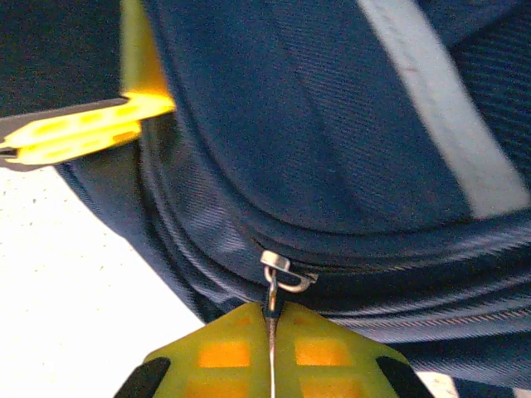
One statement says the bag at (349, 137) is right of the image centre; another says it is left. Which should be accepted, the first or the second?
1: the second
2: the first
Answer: 2
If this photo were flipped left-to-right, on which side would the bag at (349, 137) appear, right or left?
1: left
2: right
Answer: 1
